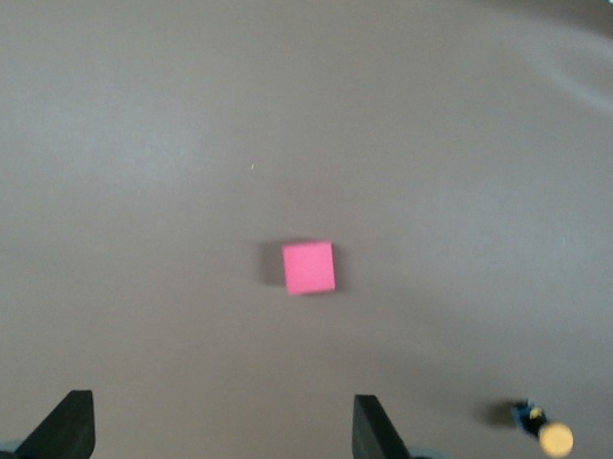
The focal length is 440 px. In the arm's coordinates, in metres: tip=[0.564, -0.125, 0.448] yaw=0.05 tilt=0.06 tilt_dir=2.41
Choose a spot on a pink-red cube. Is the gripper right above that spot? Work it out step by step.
Pink-red cube: pixel (308, 261)
Where the gripper would land: (259, 281)
Error right in the image ~ 0.064 m
Error up in the image ~ 0.032 m
Image right, in the arm's axes = (cos(yaw), sin(yaw)) = (cos(0.05), sin(0.05)) = (0.999, 0.050)
Image up, in the arm's axes = (-sin(yaw), cos(yaw)) = (-0.050, 0.999)
Move = error right * image right + error up * image up = 0.064 * (0.999, 0.050) + 0.032 * (-0.050, 0.999) = (0.062, 0.035) m
New position = tip + move = (0.564, -0.125) + (0.062, 0.035) = (0.626, -0.090) m
Length of the move = sqrt(0.062**2 + 0.035**2) = 0.071 m
Lined up (within 0.02 m)? 0.071 >= 0.02, so no
